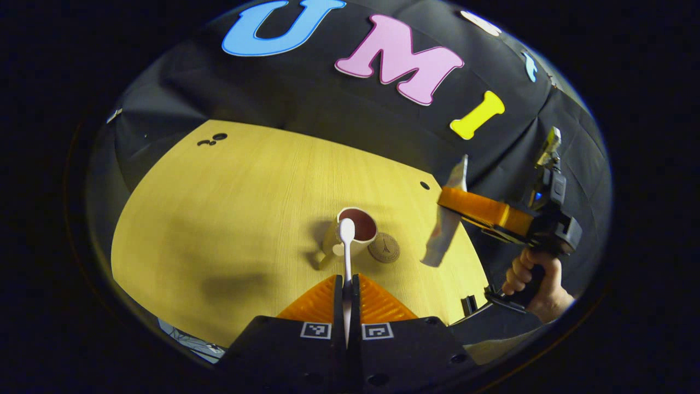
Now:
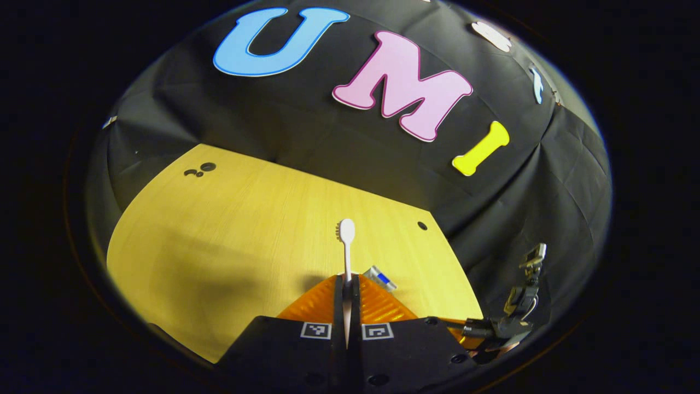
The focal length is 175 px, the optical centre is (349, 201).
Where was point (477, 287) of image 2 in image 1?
[482, 254]
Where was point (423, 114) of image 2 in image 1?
[418, 81]
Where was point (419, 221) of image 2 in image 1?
[421, 181]
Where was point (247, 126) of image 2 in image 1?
[255, 98]
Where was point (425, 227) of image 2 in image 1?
[428, 187]
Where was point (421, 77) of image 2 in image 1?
[414, 52]
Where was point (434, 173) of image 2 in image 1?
[433, 135]
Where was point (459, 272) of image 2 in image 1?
[462, 233]
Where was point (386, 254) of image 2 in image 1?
[392, 211]
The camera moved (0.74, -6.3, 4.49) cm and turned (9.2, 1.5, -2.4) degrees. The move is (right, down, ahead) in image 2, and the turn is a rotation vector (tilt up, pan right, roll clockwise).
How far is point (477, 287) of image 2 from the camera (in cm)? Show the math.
Same point in image 1: (482, 254)
Lens distortion: too large to triangulate
Depth ~ 67.3 cm
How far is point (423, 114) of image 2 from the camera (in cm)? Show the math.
Same point in image 1: (418, 81)
Lens distortion: too large to triangulate
Depth ~ 42.8 cm
